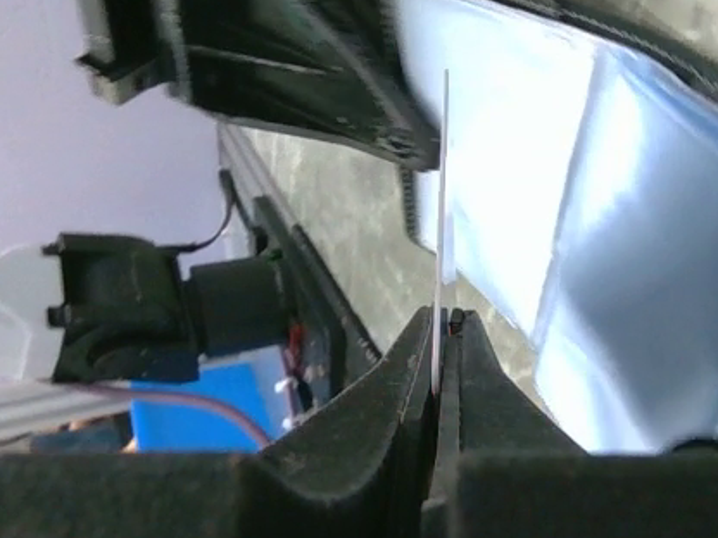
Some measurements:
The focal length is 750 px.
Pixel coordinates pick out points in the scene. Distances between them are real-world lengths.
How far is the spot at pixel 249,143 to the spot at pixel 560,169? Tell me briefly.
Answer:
486 mm
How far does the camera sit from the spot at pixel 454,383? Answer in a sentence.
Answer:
The spot at pixel 454,383 sits about 101 mm away.
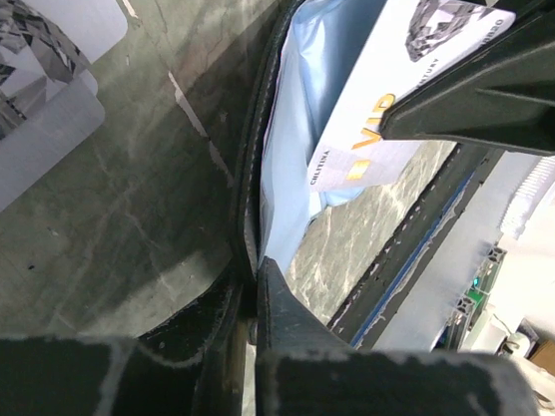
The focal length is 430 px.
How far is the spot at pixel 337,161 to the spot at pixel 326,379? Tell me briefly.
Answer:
150 mm
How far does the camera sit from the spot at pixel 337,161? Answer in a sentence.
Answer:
The spot at pixel 337,161 sits about 176 mm away.
